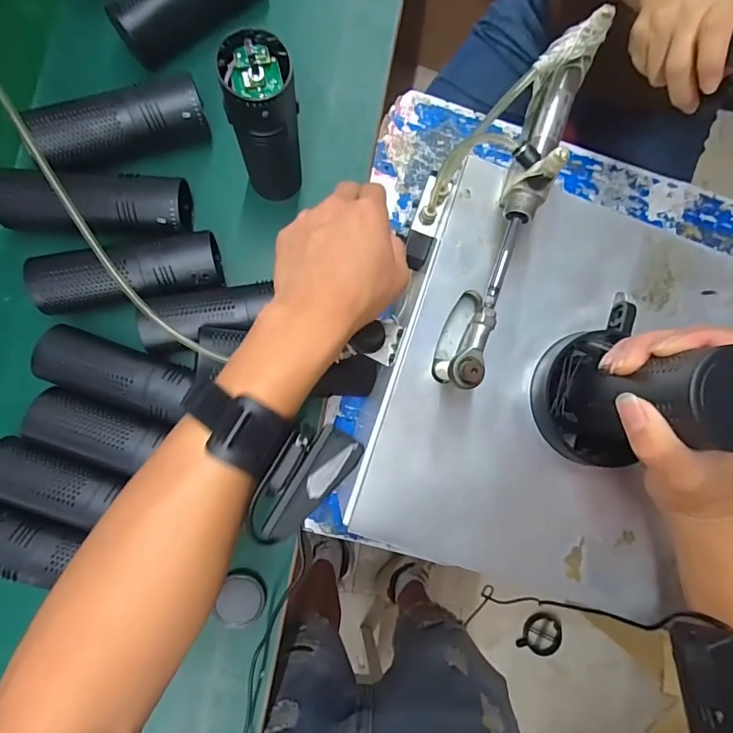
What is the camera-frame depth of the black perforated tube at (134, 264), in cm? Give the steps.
Edge pixels: (26, 288), (220, 256)
True size parallel to the image plane ≈ 18.9 cm
Size in pixels = √((220 − 26)² + (288 − 256)²) = 197 px
Focal length ≈ 450 px
Distance from the camera = focal length × true size ÷ size in pixels = 450 × 18.9 ÷ 197 = 43.2 cm
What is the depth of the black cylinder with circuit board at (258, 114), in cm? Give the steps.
Edge pixels: (248, 28), (276, 201)
True size parallel to the image plane ≈ 15.7 cm
Size in pixels = √((276 − 248)² + (201 − 28)²) = 175 px
Distance from the camera = focal length × true size ÷ size in pixels = 450 × 15.7 ÷ 175 = 40.4 cm
